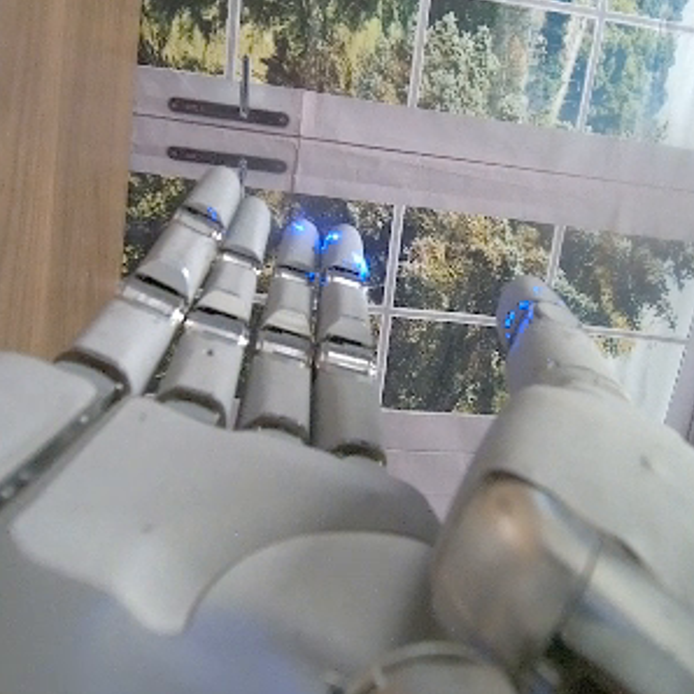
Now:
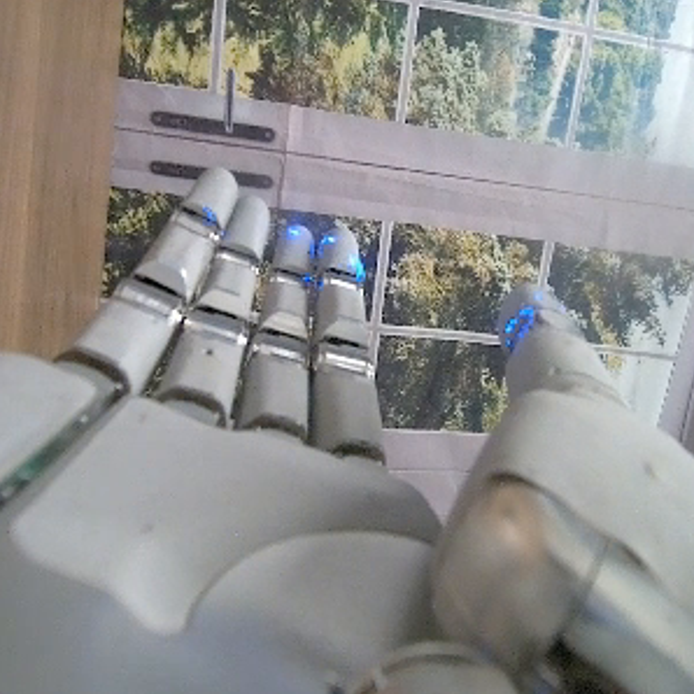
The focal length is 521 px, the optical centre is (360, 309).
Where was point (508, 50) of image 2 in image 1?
[520, 33]
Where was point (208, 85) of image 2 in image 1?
[224, 71]
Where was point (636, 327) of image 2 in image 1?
[648, 310]
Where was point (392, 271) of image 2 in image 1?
[404, 255]
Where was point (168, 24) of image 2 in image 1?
[185, 11]
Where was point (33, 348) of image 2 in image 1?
[56, 327]
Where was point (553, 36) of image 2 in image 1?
[565, 19]
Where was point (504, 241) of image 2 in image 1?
[515, 224]
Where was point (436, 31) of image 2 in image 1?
[448, 15]
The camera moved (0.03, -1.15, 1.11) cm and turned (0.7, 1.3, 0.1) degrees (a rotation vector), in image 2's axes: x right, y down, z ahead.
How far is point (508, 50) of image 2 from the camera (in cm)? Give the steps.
Match in image 1: (520, 33)
Lens distortion: small, but non-square pixels can throw off triangulation
Depth ~ 56.9 cm
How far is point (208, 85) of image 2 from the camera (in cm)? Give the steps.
Match in image 1: (224, 71)
Lens distortion: small, but non-square pixels can throw off triangulation
Depth ~ 53.9 cm
